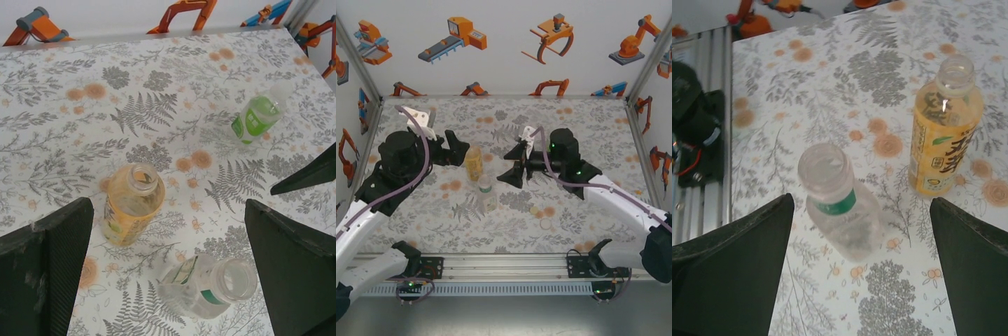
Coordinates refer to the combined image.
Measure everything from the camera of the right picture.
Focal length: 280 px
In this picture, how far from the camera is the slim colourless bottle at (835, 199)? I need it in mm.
Roughly 208 mm.
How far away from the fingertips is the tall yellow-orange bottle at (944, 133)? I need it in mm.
130 mm.
